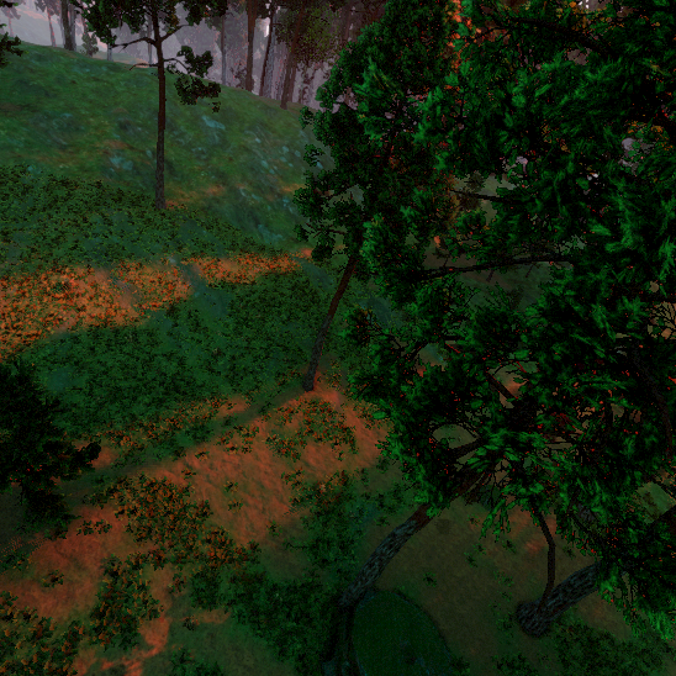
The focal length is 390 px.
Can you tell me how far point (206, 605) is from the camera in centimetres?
1644

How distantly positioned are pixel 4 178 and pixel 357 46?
28.2 metres

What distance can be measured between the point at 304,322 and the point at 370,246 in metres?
24.6

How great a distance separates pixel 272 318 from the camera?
103 ft

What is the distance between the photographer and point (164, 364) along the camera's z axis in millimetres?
25708

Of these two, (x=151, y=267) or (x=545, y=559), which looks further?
(x=151, y=267)

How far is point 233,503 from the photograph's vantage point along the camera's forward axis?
20550 millimetres

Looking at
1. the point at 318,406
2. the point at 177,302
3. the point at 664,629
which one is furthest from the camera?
the point at 177,302

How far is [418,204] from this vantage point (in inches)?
363

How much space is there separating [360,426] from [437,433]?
5.90 meters

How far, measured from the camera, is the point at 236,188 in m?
40.5

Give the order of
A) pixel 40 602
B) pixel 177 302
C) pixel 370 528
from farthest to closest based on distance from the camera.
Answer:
1. pixel 177 302
2. pixel 370 528
3. pixel 40 602

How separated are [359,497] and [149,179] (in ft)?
108

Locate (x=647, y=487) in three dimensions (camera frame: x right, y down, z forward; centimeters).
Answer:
(2329, 1141, 3019)

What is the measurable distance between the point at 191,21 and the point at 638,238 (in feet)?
106

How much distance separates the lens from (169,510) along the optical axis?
1931 centimetres

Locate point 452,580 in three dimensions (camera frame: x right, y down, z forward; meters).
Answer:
(6.03, 12.93, 20.62)

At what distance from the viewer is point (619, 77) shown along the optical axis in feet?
20.5

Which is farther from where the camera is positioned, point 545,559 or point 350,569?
point 545,559

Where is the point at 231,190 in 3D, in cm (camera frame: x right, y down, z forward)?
(-1082, -1471, 4006)

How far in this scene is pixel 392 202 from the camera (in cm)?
1723

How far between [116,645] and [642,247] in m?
20.2

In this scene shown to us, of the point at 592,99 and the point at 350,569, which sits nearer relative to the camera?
the point at 592,99
